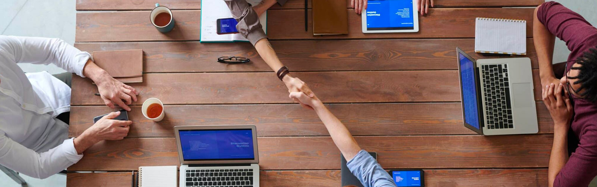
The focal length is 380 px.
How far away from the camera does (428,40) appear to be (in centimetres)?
192

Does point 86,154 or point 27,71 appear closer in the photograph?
point 86,154

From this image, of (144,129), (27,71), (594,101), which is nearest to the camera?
(594,101)

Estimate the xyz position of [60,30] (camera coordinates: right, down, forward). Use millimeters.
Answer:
(-1785, -475, 2861)

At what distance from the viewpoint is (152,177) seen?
175 cm

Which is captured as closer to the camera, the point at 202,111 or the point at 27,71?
the point at 202,111

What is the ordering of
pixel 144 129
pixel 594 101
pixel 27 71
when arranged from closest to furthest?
pixel 594 101
pixel 144 129
pixel 27 71

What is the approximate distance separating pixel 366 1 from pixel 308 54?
41 cm

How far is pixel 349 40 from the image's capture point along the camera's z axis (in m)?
1.92

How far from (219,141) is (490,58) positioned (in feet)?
4.52

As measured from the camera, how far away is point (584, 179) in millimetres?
1613

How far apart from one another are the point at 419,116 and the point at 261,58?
82 cm

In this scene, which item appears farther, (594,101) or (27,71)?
(27,71)

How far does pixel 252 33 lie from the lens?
181 centimetres

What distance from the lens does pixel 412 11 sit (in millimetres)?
1944

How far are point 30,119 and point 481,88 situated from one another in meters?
2.16

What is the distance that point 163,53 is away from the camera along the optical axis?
191 centimetres

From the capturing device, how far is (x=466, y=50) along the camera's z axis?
190 centimetres

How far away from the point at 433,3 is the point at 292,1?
722mm

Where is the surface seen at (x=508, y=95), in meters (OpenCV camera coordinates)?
(1.00, 0.01, 1.83)

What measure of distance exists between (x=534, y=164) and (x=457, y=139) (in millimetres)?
366

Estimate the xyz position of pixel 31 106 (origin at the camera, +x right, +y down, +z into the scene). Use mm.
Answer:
(-1273, 60, 1820)

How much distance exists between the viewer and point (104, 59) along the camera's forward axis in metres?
1.88
